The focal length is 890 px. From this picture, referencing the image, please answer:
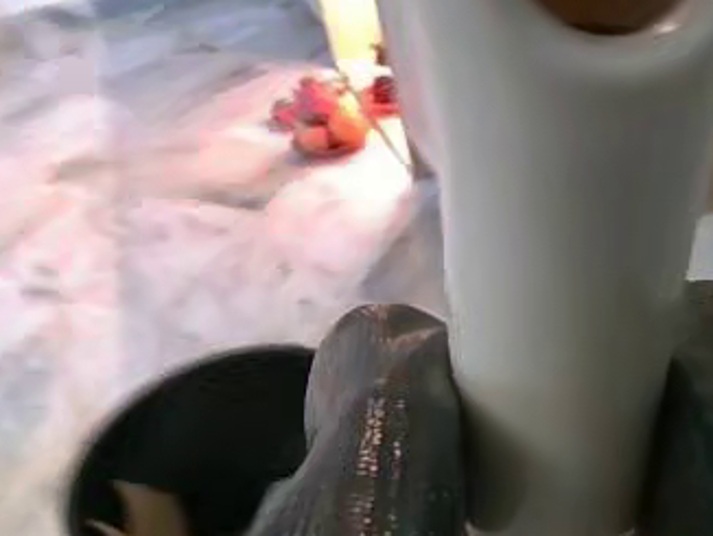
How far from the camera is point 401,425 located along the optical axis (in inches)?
2.81

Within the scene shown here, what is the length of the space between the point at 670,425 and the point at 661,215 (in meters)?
0.02

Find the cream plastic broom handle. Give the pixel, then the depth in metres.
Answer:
(578, 217), 0.064 metres

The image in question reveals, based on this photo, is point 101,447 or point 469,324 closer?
point 469,324

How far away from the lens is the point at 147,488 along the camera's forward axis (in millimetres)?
880

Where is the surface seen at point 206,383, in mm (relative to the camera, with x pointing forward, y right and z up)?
(917, -146, -115)

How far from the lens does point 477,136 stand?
6.4 cm

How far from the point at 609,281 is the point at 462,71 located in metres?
0.02

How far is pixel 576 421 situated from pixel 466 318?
0.52 inches

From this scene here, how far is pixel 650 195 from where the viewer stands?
2.50 inches

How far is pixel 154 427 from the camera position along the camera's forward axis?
901 mm

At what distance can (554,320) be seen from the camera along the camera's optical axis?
70 millimetres

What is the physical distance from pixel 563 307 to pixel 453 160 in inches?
0.56

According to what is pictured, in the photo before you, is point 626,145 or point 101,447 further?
point 101,447

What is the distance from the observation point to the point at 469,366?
78 mm

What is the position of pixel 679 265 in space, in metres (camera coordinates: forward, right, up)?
(0.071, 0.026, 0.000)

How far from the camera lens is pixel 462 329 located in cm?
7.7
